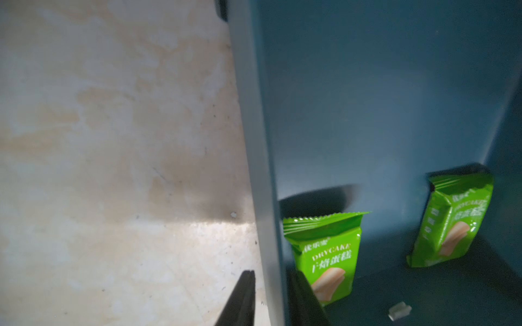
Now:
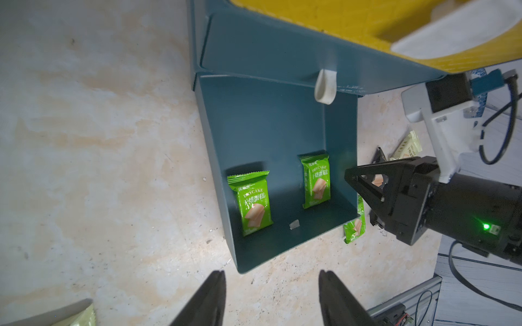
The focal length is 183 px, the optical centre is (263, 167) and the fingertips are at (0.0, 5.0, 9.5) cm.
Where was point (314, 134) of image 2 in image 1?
[471, 130]
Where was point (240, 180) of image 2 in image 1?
[309, 228]
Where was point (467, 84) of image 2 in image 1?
out of view
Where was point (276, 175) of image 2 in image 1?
[376, 209]
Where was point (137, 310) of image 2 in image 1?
out of view
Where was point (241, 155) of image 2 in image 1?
[314, 176]
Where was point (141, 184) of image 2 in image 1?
[111, 226]
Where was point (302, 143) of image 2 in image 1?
[442, 148]
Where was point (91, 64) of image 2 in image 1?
out of view
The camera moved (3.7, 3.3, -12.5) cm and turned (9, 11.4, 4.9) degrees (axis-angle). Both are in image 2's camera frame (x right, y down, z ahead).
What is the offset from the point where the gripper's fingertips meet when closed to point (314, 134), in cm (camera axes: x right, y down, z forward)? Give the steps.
In image 1: (471, 130)
Lens distortion: small
With the camera's turn undone = (471, 130) rotated by (-9, -11.4, -4.9) degrees = (397, 150)
Shift in x = 397 - 314 = 83 px
Pixels from centre = 397 - 263 = 134 px
Depth = (focal length · move right - pixels from centre · move ahead) / shift = (183 · 3.7 - 134 · (-12.5)) / 83 = (677.1 - (-1675)) / 83 = 2352.1 / 83 = 28.3 cm
Right of the camera ≈ 7.9 cm
Down from the camera ≈ -4.8 cm
Offset = (right, down, depth) - fingertips = (7.9, -4.8, 28.3) - (0.0, 5.0, 9.5) = (7.9, -9.8, 18.8) cm
Between the fingers? no
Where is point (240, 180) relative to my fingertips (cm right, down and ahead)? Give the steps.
In image 1: (309, 228)
Lens distortion: small
With the camera's turn undone = (309, 228) rotated by (-9, -11.4, -4.9) degrees = (280, 256)
Shift in y = 256 - 180 = 76 px
Pixels from centre = 256 - 167 = 89 px
Depth = (focal length · move down - pixels from centre · move ahead) / shift = (183 · 3.3 - 89 · (-12.5)) / 76 = (603.9 - (-1112.5)) / 76 = 1716.4 / 76 = 22.6 cm
Right of the camera = (x - centre x) · depth / focal length = (240 - 263) · 22.6 / 183 = -2.8 cm
Down from the camera = (y - centre y) · depth / focal length = (180 - 167) · 22.6 / 183 = 1.6 cm
Offset = (right, down, depth) - fingertips = (-2.8, 1.6, 22.6) - (0.0, 5.0, 9.5) = (-2.8, -3.4, 13.1) cm
Between the fingers? no
